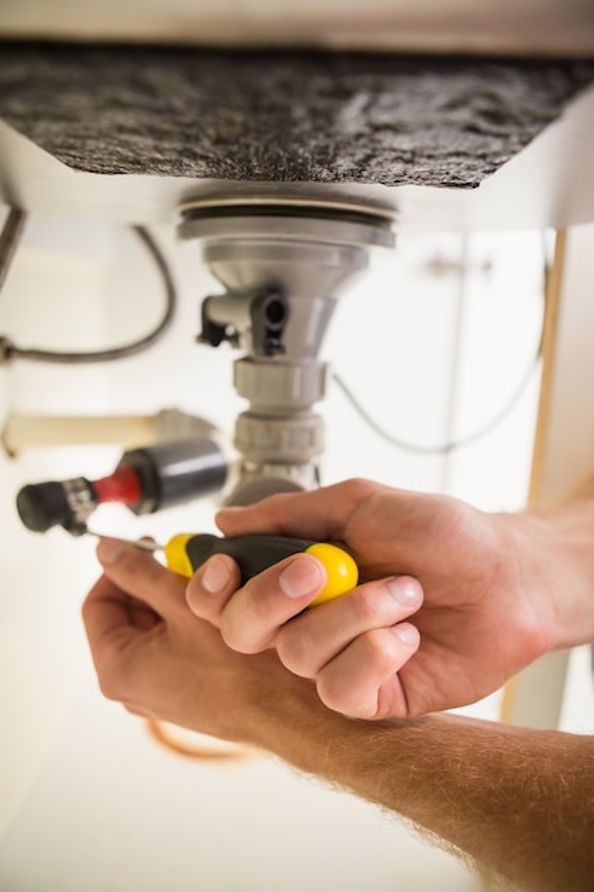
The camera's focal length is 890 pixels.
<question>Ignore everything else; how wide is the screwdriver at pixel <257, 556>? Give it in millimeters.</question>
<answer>21 millimeters</answer>
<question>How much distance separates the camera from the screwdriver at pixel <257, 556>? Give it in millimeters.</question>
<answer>393 millimeters</answer>
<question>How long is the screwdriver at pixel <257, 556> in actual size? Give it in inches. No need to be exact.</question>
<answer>5 inches</answer>
